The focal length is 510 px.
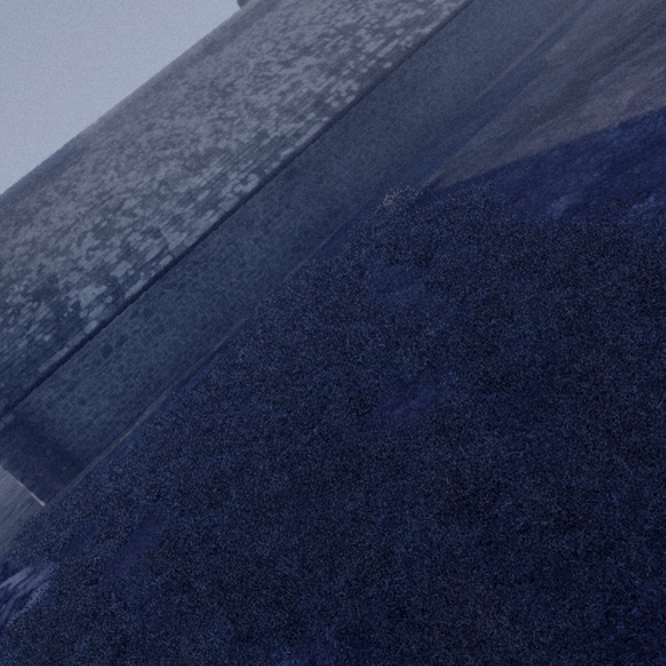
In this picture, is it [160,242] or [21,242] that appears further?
[21,242]

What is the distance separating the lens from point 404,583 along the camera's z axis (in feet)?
11.5

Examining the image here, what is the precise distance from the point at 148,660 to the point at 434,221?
773cm

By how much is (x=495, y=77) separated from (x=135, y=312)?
16.1 metres

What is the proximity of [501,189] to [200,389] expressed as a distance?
729 centimetres

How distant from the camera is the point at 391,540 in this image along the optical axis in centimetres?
405

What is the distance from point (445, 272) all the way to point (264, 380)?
12.1 ft

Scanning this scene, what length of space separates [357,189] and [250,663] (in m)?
16.3

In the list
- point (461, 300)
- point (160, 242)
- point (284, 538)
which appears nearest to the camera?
point (284, 538)

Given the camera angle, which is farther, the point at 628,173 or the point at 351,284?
the point at 351,284

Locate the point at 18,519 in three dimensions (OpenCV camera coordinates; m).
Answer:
(-10.05, 5.94, 15.48)

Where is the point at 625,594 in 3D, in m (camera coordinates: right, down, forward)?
(1.49, 1.35, 2.81)

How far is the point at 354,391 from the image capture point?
254 inches

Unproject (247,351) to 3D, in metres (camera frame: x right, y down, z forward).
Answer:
(-1.97, 0.41, 11.45)

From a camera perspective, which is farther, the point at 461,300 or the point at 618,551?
the point at 461,300

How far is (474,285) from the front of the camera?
6325 mm

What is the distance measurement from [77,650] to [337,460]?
12.4ft

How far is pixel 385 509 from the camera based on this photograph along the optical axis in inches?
162

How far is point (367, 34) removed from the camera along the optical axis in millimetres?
19602

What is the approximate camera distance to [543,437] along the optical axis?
145 inches

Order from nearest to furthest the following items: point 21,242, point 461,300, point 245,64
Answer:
point 461,300
point 21,242
point 245,64

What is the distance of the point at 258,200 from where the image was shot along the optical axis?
16.8 metres

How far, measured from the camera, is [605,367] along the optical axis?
366 cm
